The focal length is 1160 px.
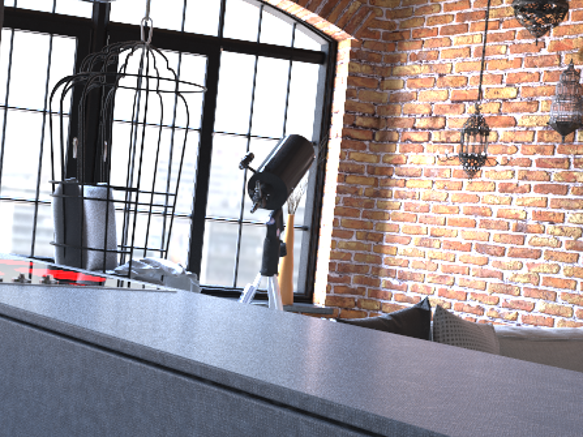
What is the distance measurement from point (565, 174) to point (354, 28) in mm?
1691

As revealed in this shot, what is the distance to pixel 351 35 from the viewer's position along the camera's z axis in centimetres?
685

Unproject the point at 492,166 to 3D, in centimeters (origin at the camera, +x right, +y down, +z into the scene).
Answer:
(104, -27, 604)

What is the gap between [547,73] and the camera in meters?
5.96

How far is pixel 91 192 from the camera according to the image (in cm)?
516

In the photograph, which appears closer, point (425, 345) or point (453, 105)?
point (425, 345)

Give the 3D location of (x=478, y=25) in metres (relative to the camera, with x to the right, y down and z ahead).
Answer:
(1.01, -1.05, 6.38)

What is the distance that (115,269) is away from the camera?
495 centimetres

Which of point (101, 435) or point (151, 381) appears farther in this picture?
point (101, 435)

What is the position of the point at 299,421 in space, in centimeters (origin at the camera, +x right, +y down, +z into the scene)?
(1, 21, 119)

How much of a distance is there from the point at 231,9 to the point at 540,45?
129 feet

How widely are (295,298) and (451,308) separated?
109cm

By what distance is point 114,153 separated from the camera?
43.9 metres

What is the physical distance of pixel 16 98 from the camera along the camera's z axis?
43121 mm

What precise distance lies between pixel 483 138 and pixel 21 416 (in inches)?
175

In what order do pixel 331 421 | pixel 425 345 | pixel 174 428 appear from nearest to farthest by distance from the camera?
pixel 331 421 < pixel 174 428 < pixel 425 345

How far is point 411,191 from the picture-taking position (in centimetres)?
670

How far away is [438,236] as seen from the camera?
6495 millimetres

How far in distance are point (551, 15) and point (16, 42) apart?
39.2 m

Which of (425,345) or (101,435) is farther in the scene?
(425,345)

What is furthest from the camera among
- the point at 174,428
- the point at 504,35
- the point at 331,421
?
the point at 504,35

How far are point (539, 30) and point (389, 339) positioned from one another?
157 inches

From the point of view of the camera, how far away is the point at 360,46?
272 inches
